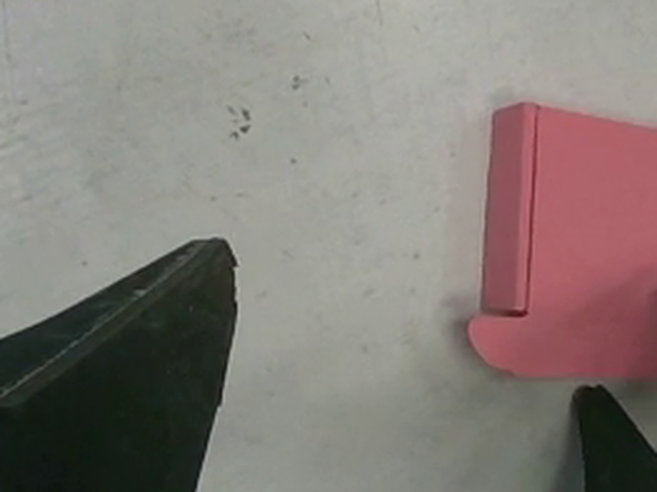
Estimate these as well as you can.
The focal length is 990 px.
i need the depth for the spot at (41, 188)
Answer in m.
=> 0.326 m
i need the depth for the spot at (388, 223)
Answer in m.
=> 0.373 m
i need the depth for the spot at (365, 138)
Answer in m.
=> 0.371 m
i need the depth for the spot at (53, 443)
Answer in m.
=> 0.100 m
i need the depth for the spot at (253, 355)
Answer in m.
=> 0.351 m
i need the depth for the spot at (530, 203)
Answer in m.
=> 0.372 m
